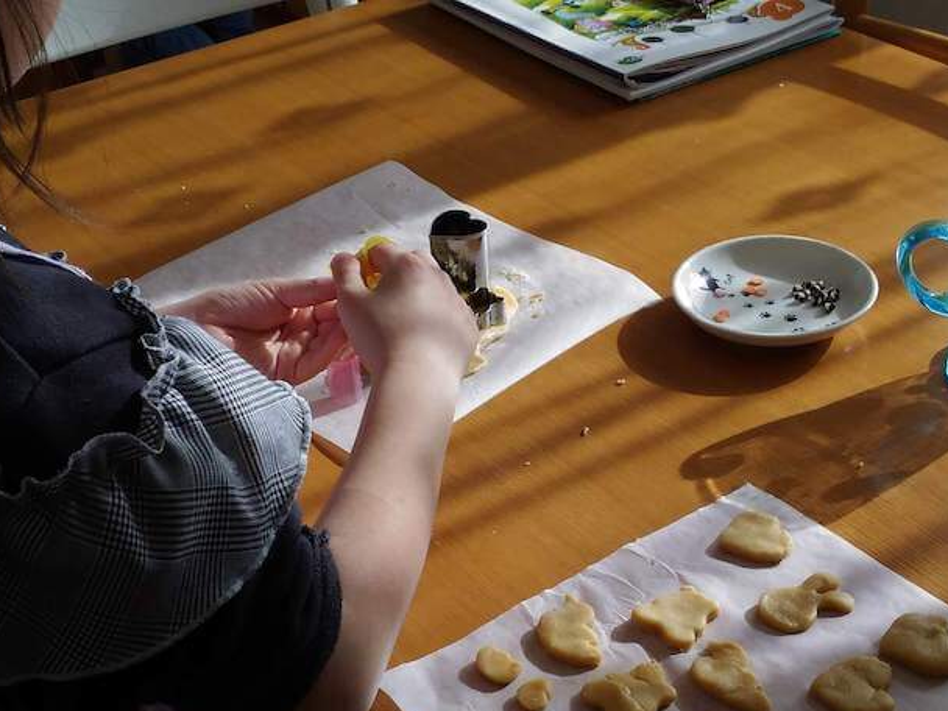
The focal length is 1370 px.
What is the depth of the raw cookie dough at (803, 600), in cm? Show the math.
Endpoints: (757, 621), (842, 588)
Real span ≈ 5.3 cm
Span in pixels = √((842 − 757)² + (621 − 588)²) = 91 px
Depth = focal length × real span / span in pixels = 1370 × 5.3 / 91 = 79.8 cm
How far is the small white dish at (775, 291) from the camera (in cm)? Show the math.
Endpoints: (670, 291), (879, 291)
Real span ≈ 16.2 cm
Span in pixels = 879 − 670 = 209 px
Depth = focal length × real span / span in pixels = 1370 × 16.2 / 209 = 106.2 cm
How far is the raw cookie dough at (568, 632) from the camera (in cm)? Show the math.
Endpoints: (568, 594), (568, 667)
Real span ≈ 4.2 cm
Span in pixels = 667 − 594 = 73 px
Depth = focal length × real span / span in pixels = 1370 × 4.2 / 73 = 78.8 cm
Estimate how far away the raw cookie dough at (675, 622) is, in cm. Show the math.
Endpoints: (639, 604), (695, 645)
Real span ≈ 4.0 cm
Span in pixels = √((695 − 639)² + (645 − 604)²) = 69 px
Depth = focal length × real span / span in pixels = 1370 × 4.0 / 69 = 79.4 cm
